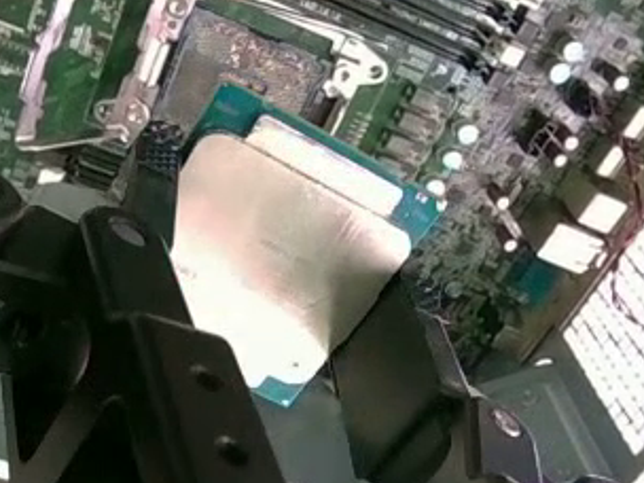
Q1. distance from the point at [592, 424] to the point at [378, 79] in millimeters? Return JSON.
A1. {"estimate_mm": 157}

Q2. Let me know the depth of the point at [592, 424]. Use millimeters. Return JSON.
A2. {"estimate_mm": 332}

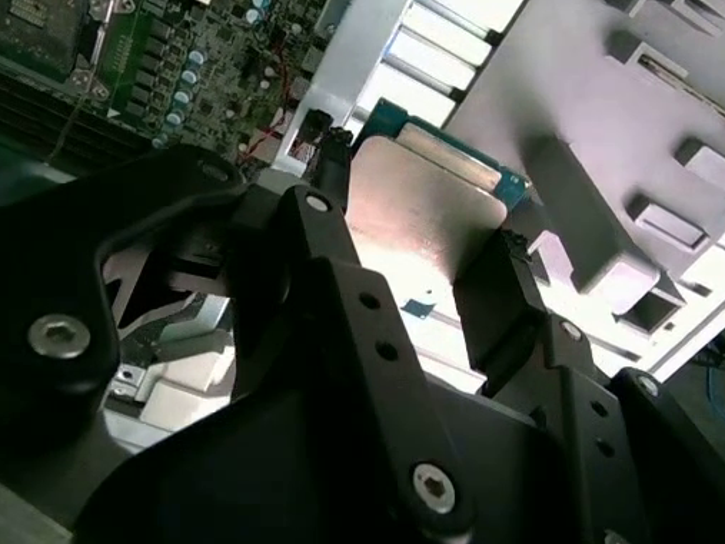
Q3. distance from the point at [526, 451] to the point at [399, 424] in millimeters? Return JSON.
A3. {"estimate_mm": 27}

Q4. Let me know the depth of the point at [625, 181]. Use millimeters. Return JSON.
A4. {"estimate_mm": 376}

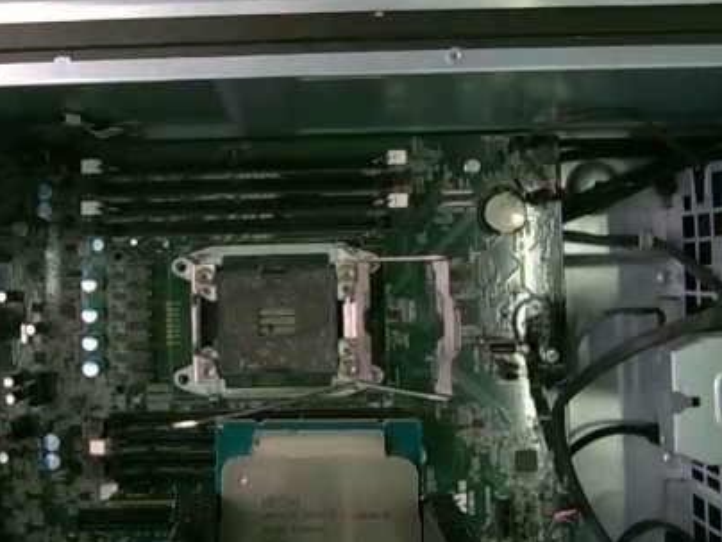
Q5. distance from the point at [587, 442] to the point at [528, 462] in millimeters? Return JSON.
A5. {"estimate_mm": 33}

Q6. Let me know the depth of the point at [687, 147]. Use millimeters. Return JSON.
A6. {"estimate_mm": 355}

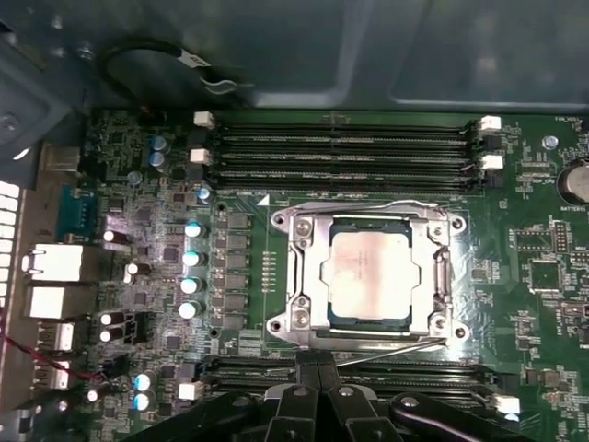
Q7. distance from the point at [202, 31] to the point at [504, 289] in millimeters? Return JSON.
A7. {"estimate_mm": 189}

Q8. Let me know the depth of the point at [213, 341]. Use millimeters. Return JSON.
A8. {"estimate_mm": 189}

